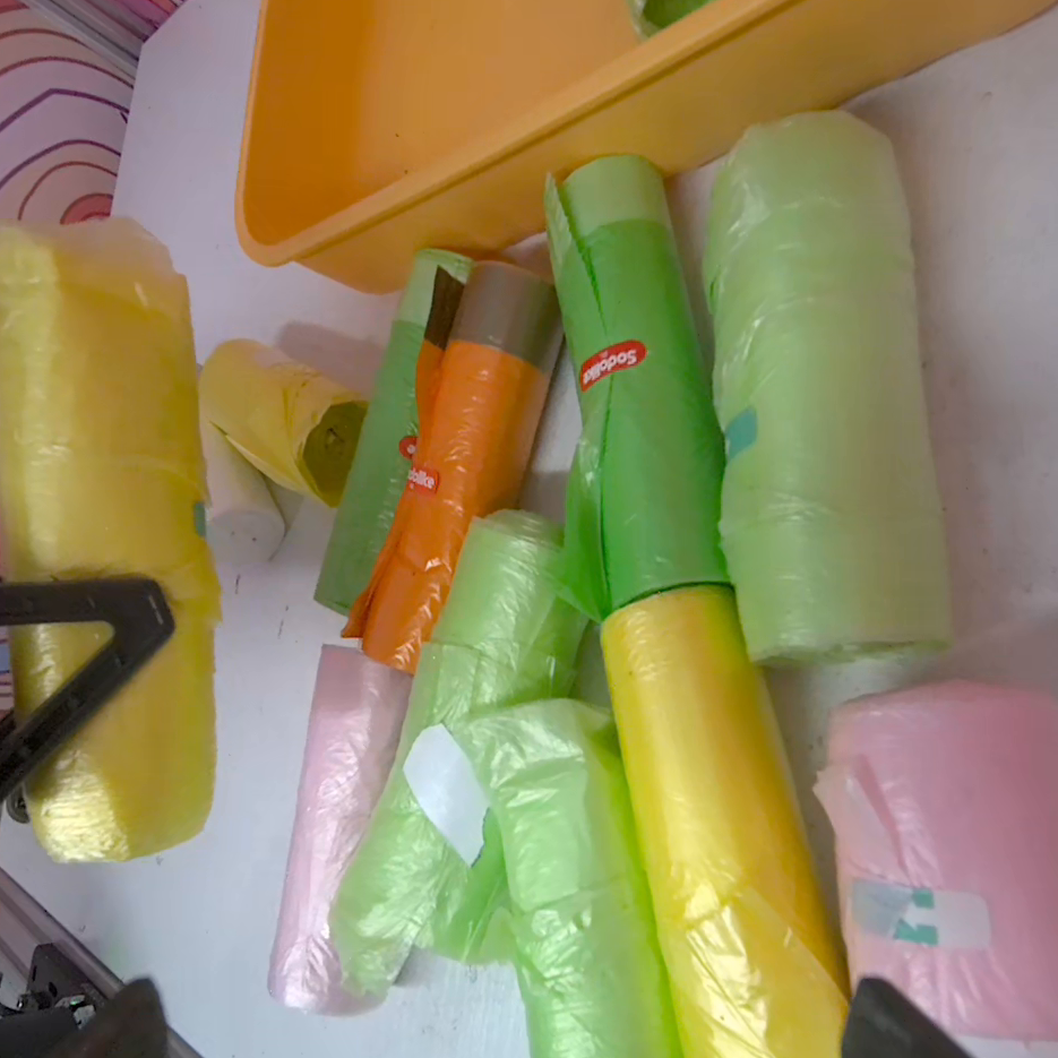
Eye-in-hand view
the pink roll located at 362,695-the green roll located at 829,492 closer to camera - the green roll
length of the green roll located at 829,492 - 14 centimetres
